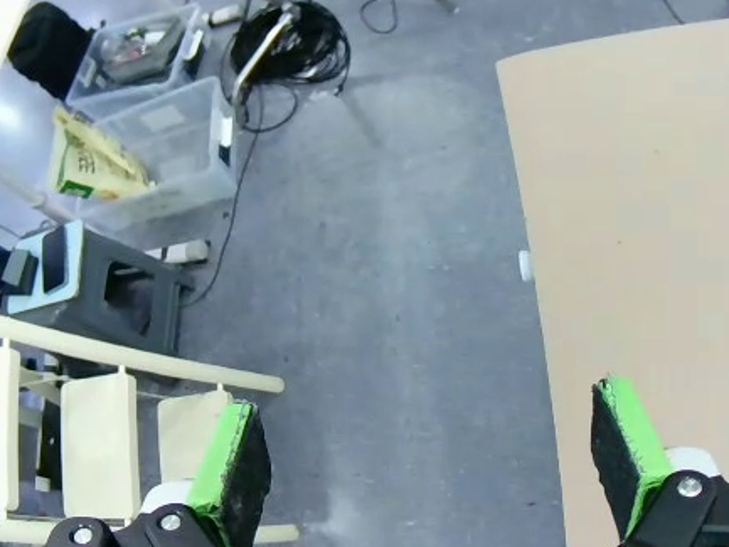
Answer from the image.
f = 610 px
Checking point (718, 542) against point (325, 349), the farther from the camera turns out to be point (325, 349).
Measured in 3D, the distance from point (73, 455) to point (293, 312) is 0.67 m.
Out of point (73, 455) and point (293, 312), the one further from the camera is point (293, 312).
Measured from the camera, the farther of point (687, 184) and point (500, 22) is point (500, 22).
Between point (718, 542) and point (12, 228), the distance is 2.45 m.
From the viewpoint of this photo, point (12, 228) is 2.08 m away.
